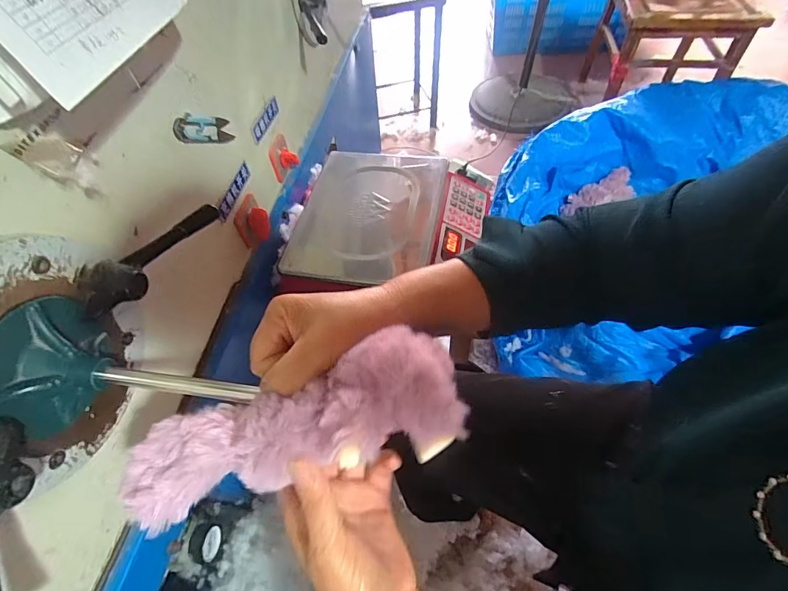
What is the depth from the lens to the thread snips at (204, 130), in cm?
49.5
